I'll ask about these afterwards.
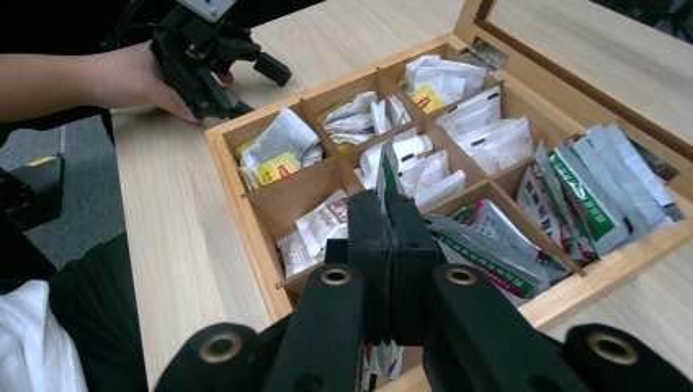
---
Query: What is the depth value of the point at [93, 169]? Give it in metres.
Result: 1.329 meters
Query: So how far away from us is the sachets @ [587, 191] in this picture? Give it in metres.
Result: 0.195 meters
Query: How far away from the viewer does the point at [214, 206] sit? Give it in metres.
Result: 0.325 meters
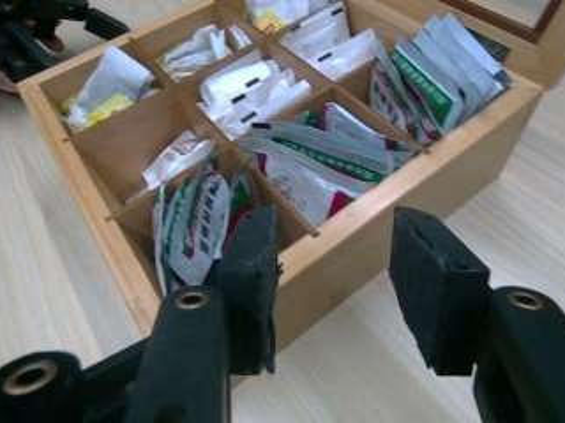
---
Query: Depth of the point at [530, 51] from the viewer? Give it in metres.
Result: 0.199 meters
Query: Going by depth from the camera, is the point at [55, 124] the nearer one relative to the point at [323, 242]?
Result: no
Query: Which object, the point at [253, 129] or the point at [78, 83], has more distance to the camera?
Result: the point at [78, 83]
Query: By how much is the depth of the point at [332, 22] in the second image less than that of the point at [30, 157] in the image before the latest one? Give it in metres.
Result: 1.139 meters
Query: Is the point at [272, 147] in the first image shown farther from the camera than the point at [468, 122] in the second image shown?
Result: yes
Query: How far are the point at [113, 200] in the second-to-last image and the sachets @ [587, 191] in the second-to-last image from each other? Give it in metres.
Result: 1.393 meters
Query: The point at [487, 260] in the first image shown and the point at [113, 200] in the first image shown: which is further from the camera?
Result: the point at [113, 200] in the first image shown
